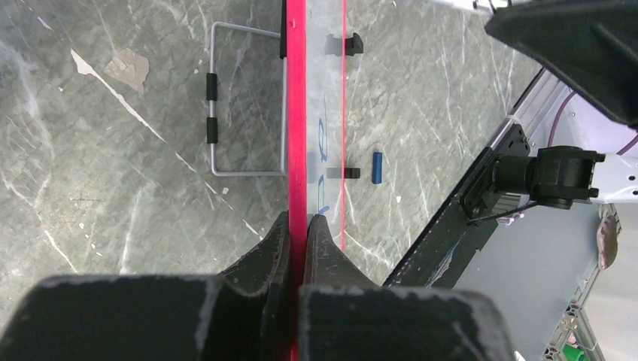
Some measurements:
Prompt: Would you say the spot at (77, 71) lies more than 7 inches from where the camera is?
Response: Yes

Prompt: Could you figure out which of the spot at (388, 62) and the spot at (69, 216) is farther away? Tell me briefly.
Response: The spot at (388, 62) is the more distant one.

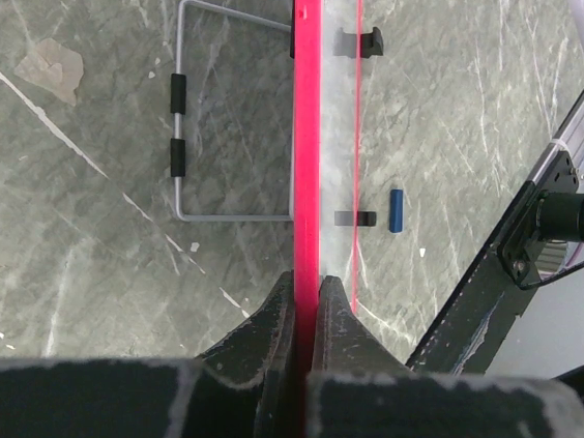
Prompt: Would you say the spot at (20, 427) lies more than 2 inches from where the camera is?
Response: No

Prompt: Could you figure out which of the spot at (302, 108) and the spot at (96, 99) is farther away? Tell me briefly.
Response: The spot at (96, 99) is the more distant one.

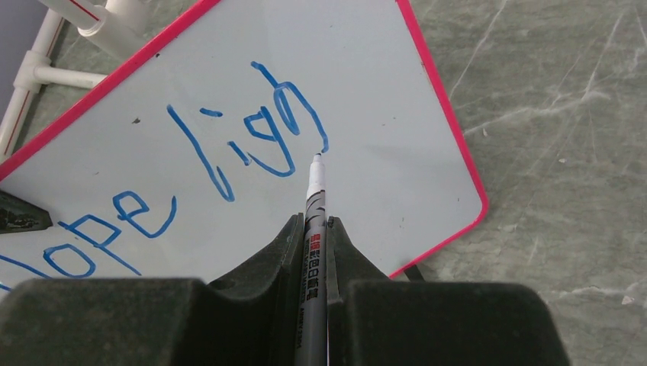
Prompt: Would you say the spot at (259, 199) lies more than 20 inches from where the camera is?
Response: No

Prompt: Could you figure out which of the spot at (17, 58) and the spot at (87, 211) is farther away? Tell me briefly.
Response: The spot at (17, 58) is the more distant one.

